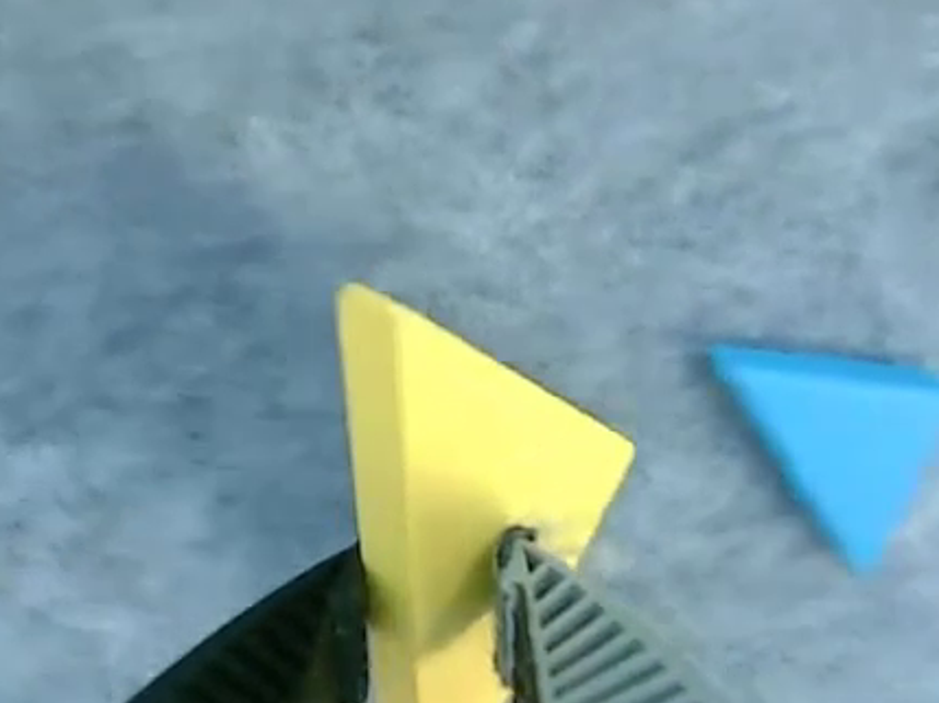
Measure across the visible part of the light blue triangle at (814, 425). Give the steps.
True size ≈ 3.4 cm
Edges: (709, 369), (919, 482)
Size in pixels = sqrt((919 - 709)^2 + (482 - 369)^2) = 238 px
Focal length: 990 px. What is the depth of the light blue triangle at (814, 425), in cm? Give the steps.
Depth = focal length * true size / size in pixels = 990 * 3.4 / 238 = 14.1 cm
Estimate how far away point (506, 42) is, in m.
0.116
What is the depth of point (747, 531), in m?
0.154
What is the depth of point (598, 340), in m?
0.136
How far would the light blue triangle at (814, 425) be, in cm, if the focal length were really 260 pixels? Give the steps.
Depth = focal length * true size / size in pixels = 260 * 3.4 / 238 = 3.7 cm
